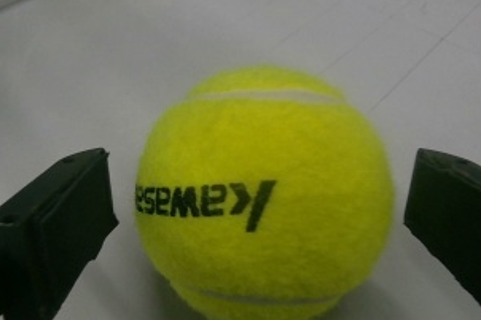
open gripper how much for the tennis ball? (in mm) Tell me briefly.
From the image, the width of the tennis ball is estimated at 58 mm.
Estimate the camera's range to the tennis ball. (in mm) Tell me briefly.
Seen from the camera, the tennis ball lies at a depth of 66 mm.
